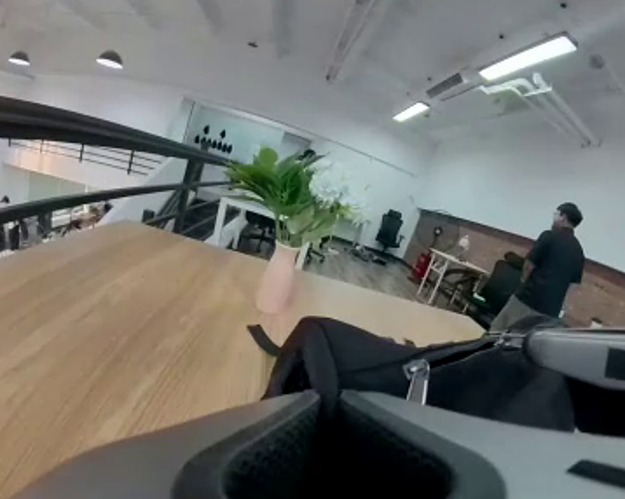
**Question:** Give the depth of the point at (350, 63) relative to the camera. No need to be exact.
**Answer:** 14 feet

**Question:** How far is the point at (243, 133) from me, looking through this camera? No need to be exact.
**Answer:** 18 feet

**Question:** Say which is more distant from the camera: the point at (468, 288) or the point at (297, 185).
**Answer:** The point at (468, 288)

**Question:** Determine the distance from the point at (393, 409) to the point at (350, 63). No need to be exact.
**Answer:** 17 feet

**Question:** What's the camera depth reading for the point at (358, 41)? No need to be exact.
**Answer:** 11 feet

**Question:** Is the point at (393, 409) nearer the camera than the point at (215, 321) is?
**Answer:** Yep

